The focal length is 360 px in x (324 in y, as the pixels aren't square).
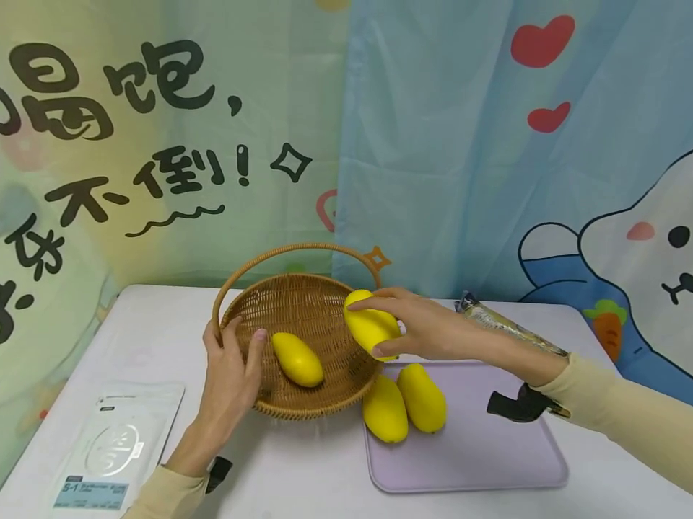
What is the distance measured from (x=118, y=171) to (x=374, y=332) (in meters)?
0.485

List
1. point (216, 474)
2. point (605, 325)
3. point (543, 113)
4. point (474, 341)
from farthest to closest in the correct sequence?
point (605, 325), point (543, 113), point (216, 474), point (474, 341)

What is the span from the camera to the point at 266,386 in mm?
576

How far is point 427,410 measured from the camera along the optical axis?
0.563 m

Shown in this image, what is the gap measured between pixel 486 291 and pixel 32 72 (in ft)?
2.930

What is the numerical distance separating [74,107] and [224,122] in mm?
195

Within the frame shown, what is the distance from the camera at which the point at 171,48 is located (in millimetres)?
468

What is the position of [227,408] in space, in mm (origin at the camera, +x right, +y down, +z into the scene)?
(-145, 202, 425)

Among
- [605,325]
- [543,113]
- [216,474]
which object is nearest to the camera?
[216,474]

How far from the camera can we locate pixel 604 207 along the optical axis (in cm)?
65.4

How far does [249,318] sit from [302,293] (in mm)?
119

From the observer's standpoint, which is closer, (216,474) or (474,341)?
(474,341)

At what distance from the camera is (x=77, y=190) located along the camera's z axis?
526mm

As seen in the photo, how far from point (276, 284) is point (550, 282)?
58.2 centimetres

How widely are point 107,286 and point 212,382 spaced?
38.5 centimetres

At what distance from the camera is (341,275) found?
80.0 centimetres

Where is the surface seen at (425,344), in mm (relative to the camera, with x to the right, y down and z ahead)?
(82, 99, 376)

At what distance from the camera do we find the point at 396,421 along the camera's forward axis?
20.87 inches

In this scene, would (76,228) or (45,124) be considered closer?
(45,124)

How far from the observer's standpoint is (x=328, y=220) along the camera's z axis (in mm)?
699

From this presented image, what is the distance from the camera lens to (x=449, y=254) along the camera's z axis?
2.367ft

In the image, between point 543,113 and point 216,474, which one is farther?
point 543,113

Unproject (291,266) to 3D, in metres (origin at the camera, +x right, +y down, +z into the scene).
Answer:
(-0.124, 0.017, 0.798)
